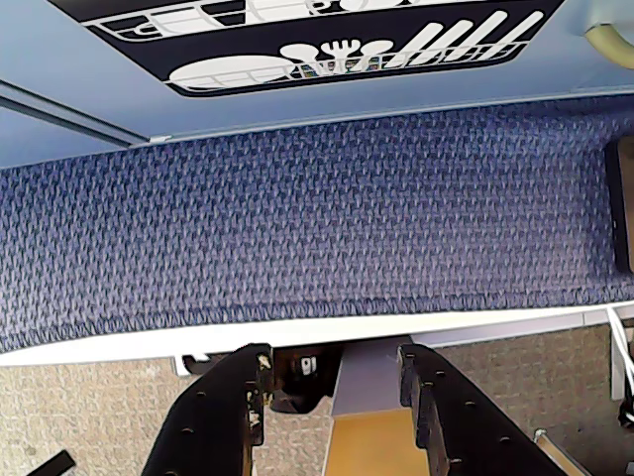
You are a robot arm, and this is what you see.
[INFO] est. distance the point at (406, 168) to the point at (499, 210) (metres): 0.061
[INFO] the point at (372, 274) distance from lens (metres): 0.389
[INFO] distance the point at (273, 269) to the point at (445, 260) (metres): 0.102
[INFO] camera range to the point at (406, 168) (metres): 0.380
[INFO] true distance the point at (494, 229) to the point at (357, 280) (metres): 0.087
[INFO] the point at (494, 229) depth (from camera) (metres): 0.385
